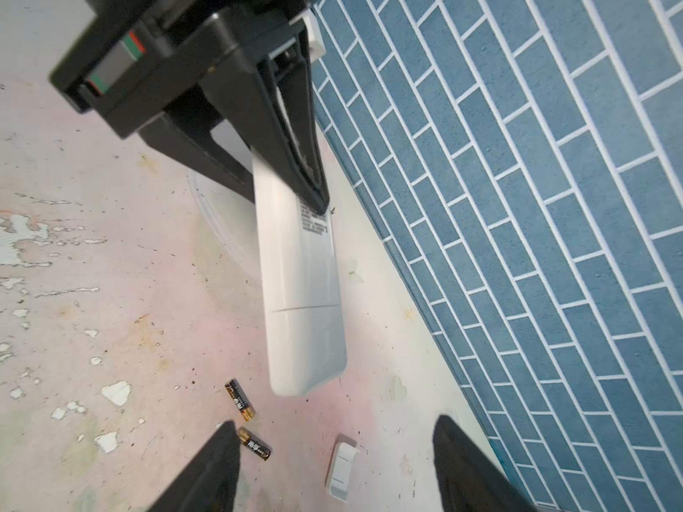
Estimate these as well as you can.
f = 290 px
Q1. how far away is the spot at pixel (665, 148) from the camera in this shot
[centimeters]
A1. Estimated at 35.4 cm.

Q2. Does the spot at pixel (583, 344) sit beyond the 20 cm mark from the camera?
A2. yes

Q3. Give me the range from the camera to the spot at pixel (8, 222). [centimeters]
A3. Roughly 23.7 cm from the viewpoint.

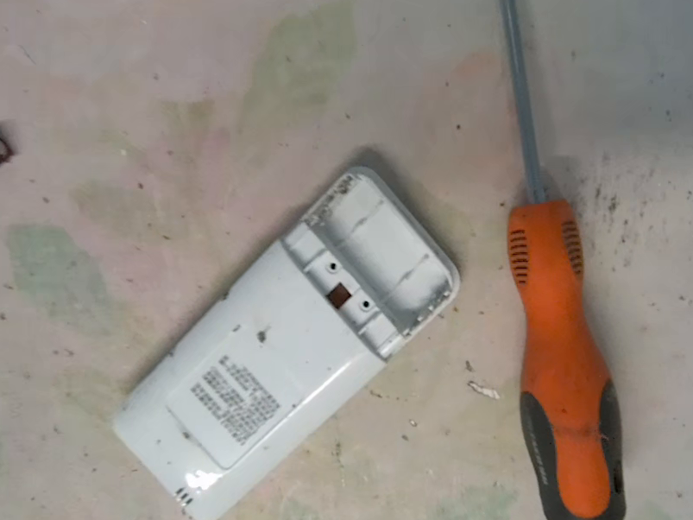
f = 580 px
Q4. how far away is the spot at pixel (196, 90) from the camera in this shot
[centimeters]
A4. Estimated at 21.4 cm.

Q5. Does the spot at pixel (523, 166) sit beyond the 10 cm mark from the camera?
A5. yes

Q6. Give me the range from the camera to the spot at pixel (582, 108). [centimeters]
A6. Roughly 18.5 cm from the viewpoint.

